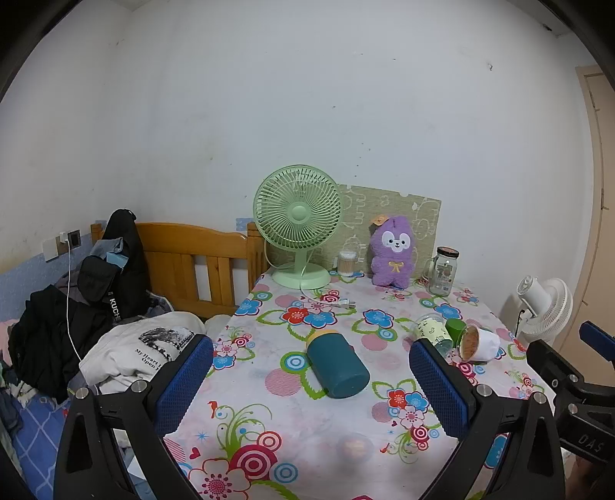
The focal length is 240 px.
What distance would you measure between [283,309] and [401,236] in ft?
1.369

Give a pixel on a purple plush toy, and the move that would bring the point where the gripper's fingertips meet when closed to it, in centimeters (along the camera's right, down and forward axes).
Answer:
(392, 254), offset (24.7, -7.8, 54.3)

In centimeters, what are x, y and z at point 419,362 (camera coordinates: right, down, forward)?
(5.2, 4.4, 9.7)

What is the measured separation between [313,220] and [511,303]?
0.966 meters

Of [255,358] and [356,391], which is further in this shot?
[255,358]

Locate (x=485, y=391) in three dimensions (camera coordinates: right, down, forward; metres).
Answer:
(0.064, 0.045, 0.060)

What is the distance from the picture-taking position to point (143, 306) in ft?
2.541

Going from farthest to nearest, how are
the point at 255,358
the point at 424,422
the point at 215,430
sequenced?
the point at 255,358
the point at 424,422
the point at 215,430

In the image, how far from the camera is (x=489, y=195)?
2.130ft

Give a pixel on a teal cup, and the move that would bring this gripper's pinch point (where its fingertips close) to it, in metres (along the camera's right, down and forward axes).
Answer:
[338, 365], offset (0.042, 0.103, 0.184)

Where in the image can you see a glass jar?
(444, 271)

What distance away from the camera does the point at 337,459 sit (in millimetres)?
213

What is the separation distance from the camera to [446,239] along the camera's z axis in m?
0.731

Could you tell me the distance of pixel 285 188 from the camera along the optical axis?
1.746ft

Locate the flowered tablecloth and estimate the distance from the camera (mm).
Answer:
(269, 423), 260 mm

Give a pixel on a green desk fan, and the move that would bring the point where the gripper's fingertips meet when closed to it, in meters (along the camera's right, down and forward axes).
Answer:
(298, 227), offset (-0.026, -0.133, 0.427)

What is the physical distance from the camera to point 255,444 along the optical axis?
8.89 inches

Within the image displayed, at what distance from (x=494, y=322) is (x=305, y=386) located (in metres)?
0.550

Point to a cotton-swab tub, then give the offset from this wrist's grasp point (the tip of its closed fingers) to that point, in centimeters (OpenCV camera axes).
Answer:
(347, 263), offset (12.2, -5.1, 62.3)

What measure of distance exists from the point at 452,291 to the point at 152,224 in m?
1.135

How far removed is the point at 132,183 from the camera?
75.1 cm

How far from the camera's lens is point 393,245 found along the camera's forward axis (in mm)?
677

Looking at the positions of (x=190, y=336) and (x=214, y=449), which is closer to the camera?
(x=214, y=449)
